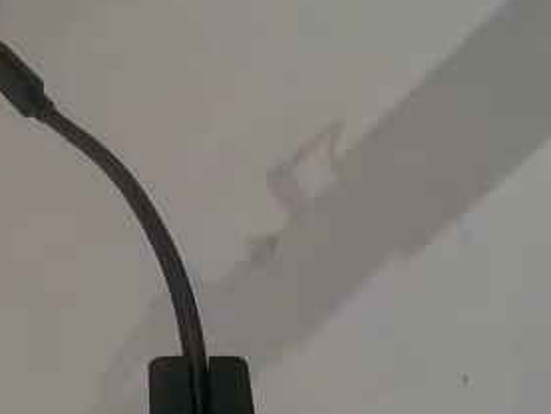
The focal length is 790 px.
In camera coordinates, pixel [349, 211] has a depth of 0.366 m.
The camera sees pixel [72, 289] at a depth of 0.465 m.
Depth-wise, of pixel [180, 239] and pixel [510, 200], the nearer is pixel [510, 200].
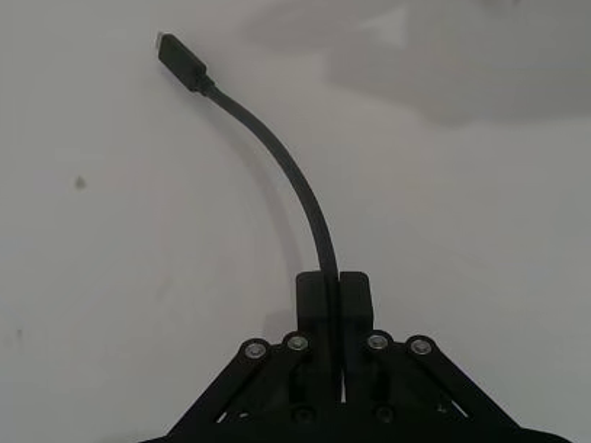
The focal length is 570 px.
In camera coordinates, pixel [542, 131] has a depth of 0.206 m.
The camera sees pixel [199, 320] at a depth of 0.215 m.
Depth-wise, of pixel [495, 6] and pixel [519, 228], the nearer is pixel [519, 228].
